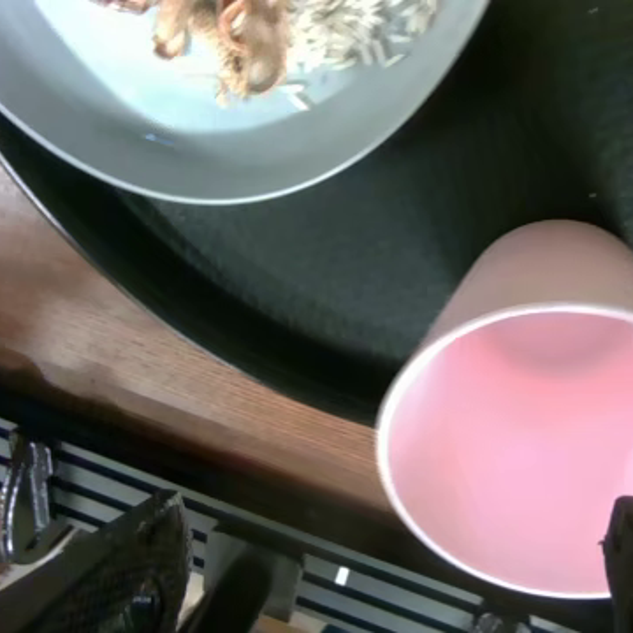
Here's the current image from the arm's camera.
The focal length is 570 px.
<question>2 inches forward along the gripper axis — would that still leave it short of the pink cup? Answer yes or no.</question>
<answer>yes</answer>
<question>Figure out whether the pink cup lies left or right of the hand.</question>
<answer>right</answer>
